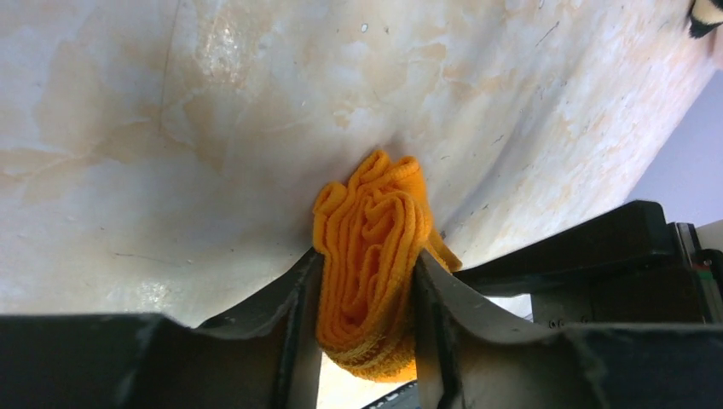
teleop check: sideways distance from claw to the orange towel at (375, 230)? 0.3 cm right.
